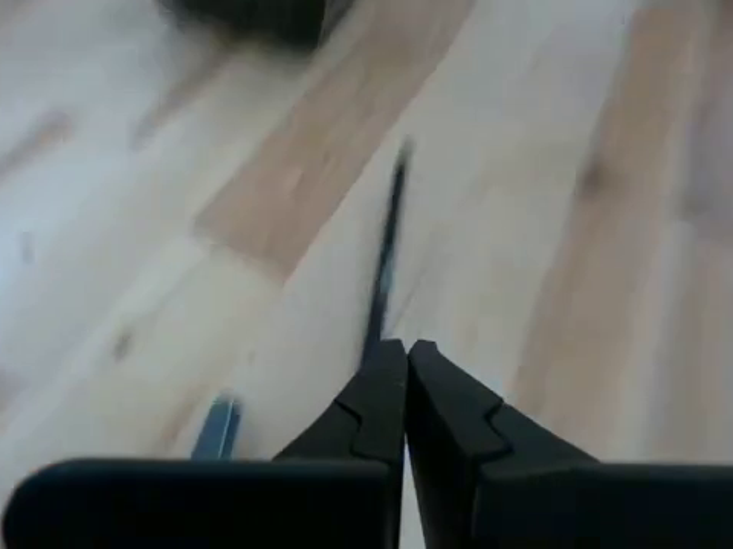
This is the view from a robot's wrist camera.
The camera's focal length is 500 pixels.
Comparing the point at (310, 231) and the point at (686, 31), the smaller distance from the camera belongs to the point at (310, 231).
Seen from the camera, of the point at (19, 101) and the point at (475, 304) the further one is the point at (19, 101).
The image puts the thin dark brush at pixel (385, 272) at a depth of 19.0 centimetres.
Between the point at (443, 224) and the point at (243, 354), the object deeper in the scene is the point at (443, 224).
